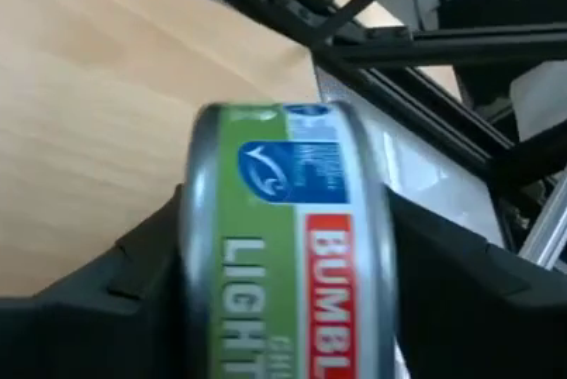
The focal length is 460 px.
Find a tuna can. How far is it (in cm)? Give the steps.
Position in the image: (286, 233)
Endpoints: (180, 242), (393, 240)
Size in the image = sqrt((393 - 180)^2 + (242 - 240)^2) = 213 px
Real size: about 3.5 cm
Distance = focal length * real size / size in the image = 460 * 3.5 / 213 = 7.6 cm
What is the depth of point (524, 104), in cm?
233.2
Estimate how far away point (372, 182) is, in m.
0.08
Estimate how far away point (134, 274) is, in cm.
6.4
